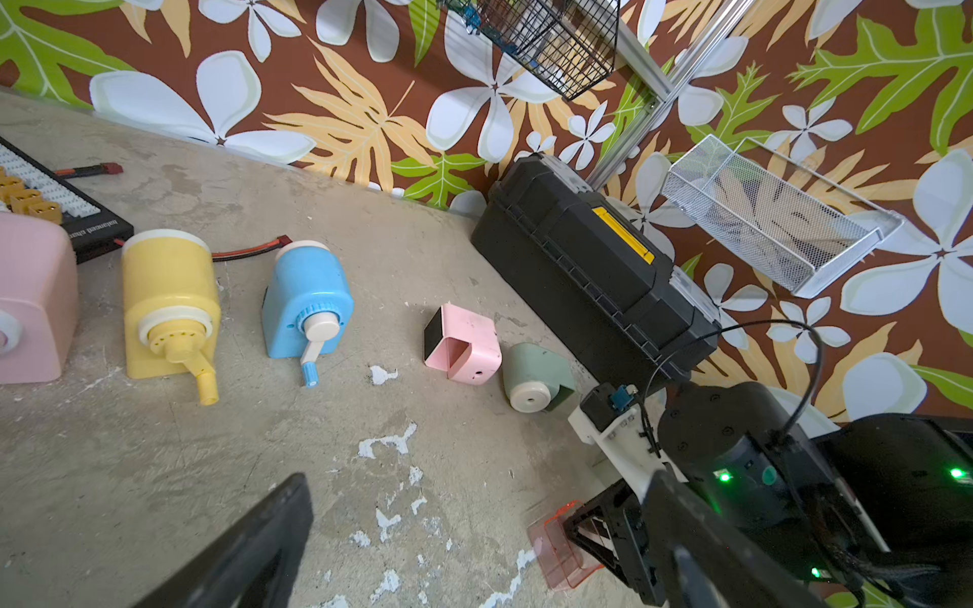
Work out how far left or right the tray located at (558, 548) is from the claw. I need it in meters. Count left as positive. -0.075
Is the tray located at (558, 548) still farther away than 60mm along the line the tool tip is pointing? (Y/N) Y.
